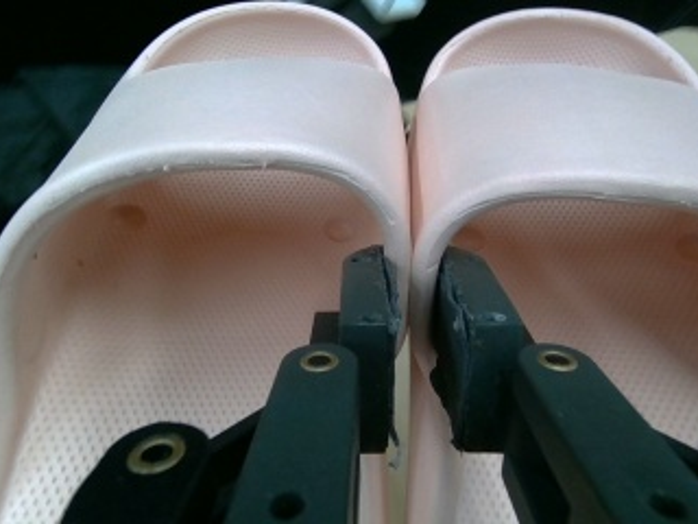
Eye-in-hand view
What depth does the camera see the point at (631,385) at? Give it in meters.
The depth is 0.130 m.
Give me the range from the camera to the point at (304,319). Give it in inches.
It's 6.4 in away.
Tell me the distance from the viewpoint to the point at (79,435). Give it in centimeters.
12.2 cm, roughly.
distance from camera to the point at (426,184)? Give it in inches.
About 4.1 in from the camera.
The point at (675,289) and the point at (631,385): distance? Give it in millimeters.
Just about 36 mm.
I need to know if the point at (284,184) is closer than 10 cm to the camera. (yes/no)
no
